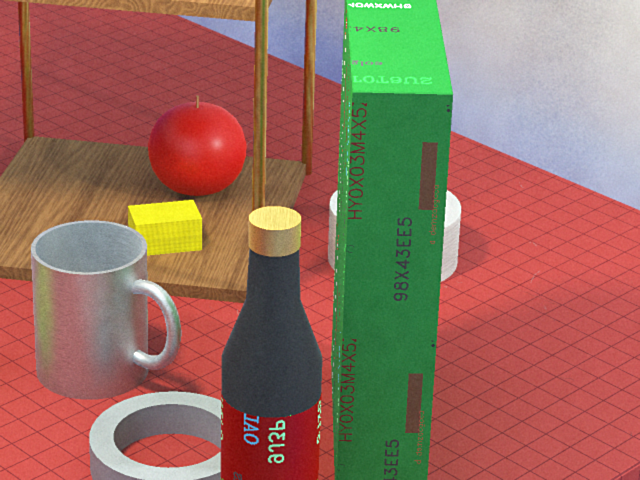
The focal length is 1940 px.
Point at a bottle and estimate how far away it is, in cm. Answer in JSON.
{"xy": [271, 363], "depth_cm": 112.3}
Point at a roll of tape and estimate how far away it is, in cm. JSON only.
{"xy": [152, 422], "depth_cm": 131.6}
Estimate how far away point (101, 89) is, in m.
1.843
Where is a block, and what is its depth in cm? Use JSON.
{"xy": [168, 226], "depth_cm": 152.1}
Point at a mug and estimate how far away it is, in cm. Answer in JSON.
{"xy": [95, 310], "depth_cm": 132.7}
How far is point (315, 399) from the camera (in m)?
1.148
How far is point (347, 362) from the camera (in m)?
1.201
